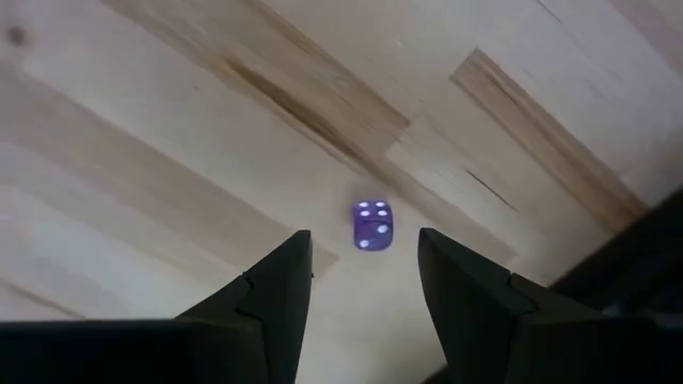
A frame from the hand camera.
1. How far off is the small purple die from whoever took this picture?
1. 0.08 m 2. 0.18 m 3. 0.12 m 4. 0.05 m
3.
